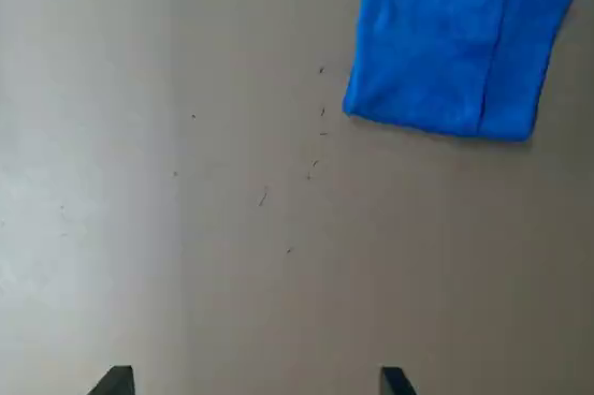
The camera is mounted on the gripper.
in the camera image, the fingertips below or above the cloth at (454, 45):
below
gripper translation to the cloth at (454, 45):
15.5cm to the right, 18.4cm up, 22.1cm forward
